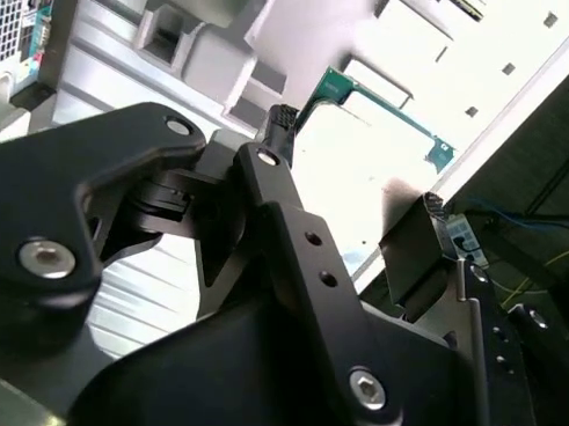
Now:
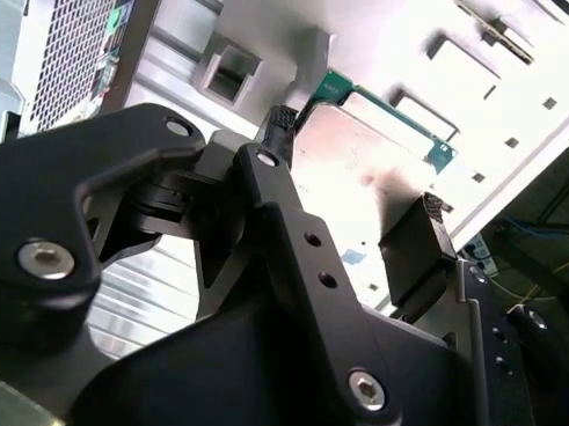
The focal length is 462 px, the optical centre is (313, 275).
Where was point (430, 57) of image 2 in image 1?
[377, 16]
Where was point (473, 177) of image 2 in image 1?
hidden
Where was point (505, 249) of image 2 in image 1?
[495, 242]
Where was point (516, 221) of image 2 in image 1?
[504, 213]
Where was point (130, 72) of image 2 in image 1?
[65, 34]
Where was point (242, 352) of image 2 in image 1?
on the gripper
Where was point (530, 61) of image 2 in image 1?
[479, 18]
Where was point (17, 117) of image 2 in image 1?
out of view
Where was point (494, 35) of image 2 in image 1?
out of view
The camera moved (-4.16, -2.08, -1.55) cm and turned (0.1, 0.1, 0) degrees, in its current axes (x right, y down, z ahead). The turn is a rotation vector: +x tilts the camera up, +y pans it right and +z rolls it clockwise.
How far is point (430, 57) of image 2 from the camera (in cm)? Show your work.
In image 1: (377, 16)
Lens distortion: small
Without the rotation = (377, 16) rotated by (-0.1, -0.1, 0) degrees = (376, 17)
Disparity in x = 376 − 430 = -54 px
Pixels from centre = 376 − 313 = 63 px
Depth = (focal length × move right − pixels from centre × move ahead) / disparity = (462 × (-4.16) − 63 × (-1.55)) / (-54) = (-1921.92 − (-97.65)) / (-54) = -1824.27 / (-54) = 33.8 cm
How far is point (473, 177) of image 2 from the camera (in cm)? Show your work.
In image 1: hidden, so can't triangulate
Estimated depth ≈ 42.5 cm
